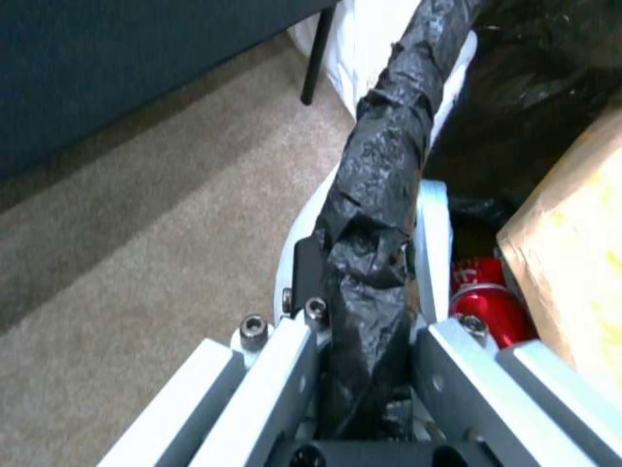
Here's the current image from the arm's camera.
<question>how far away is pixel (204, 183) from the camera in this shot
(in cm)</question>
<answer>54.7 centimetres</answer>
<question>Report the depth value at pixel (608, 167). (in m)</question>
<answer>0.139 metres</answer>
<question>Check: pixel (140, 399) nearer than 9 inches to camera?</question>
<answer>nope</answer>
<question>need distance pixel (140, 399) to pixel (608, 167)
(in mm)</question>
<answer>473 millimetres</answer>
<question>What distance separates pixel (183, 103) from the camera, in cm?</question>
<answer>59.8 centimetres</answer>
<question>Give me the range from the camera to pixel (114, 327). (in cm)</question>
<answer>42.6 centimetres</answer>
